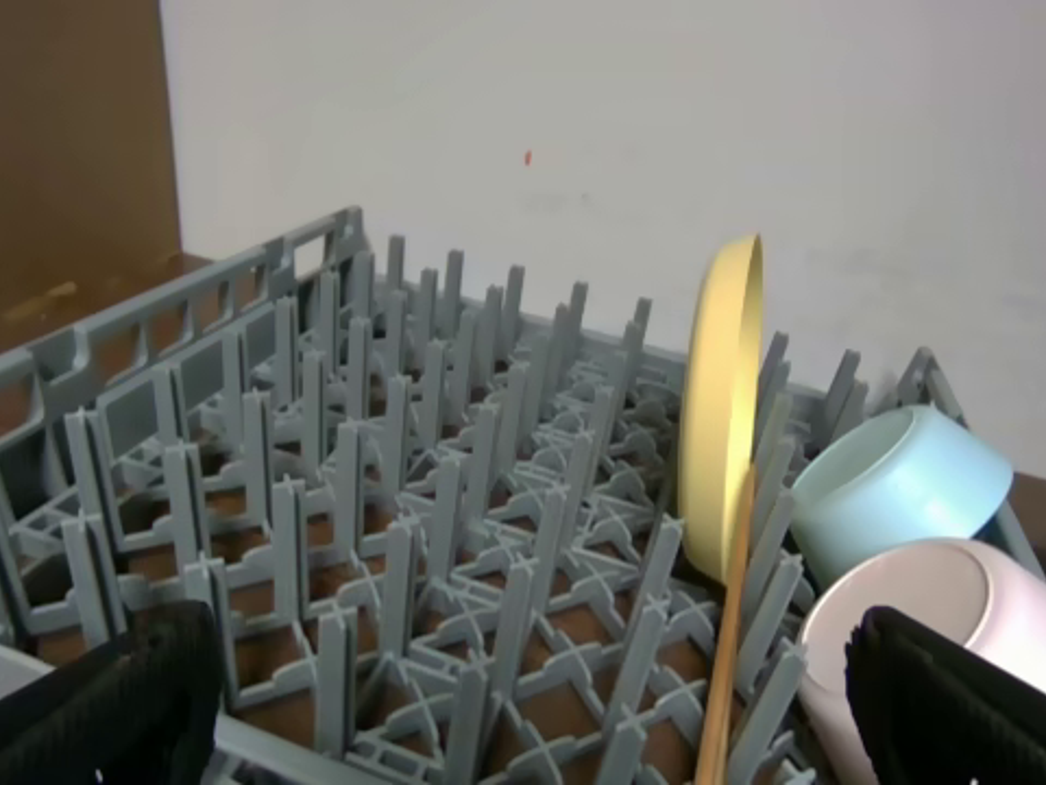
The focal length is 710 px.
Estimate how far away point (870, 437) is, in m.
0.39
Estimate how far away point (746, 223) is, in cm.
57.0
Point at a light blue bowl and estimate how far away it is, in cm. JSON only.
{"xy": [907, 482], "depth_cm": 33.8}
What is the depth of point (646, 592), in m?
0.34
